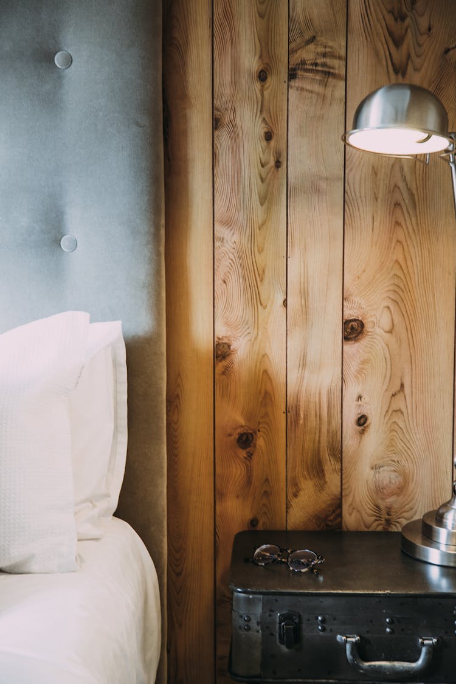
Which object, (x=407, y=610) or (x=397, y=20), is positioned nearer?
(x=407, y=610)

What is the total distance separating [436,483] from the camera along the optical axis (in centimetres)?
139

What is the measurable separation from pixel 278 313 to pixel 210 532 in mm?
591

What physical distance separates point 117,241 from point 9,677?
0.88m

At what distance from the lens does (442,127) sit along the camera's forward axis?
988 mm

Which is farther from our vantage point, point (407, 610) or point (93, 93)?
point (93, 93)

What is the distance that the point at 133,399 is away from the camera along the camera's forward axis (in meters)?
1.31

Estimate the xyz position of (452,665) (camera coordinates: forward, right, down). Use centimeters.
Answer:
(106, 43, 63)

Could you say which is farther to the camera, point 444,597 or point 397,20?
point 397,20

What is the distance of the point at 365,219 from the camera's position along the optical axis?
1.36m

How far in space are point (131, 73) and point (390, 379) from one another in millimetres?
962

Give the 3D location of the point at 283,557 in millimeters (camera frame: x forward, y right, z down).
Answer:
(1204, 123, 476)

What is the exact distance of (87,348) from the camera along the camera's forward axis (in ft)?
3.83

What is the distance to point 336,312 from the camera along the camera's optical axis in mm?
1379

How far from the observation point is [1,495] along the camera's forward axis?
0.94 metres

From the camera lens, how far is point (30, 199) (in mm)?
1288

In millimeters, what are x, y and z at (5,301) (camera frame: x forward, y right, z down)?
(1294, -527, -95)

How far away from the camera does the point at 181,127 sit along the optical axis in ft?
4.50

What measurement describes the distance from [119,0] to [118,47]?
0.10 m

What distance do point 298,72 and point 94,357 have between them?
0.86m

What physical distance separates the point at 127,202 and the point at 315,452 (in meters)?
0.77
